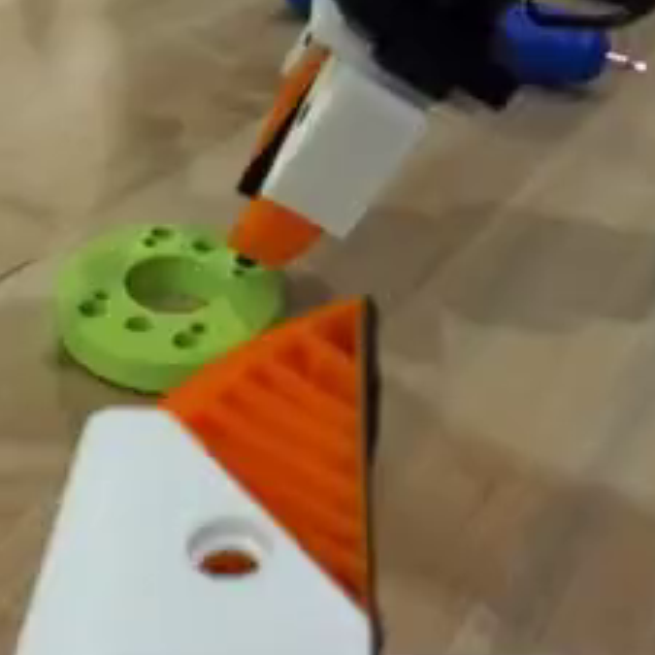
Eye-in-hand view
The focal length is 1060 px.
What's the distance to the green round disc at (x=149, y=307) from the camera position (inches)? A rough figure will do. 17 in
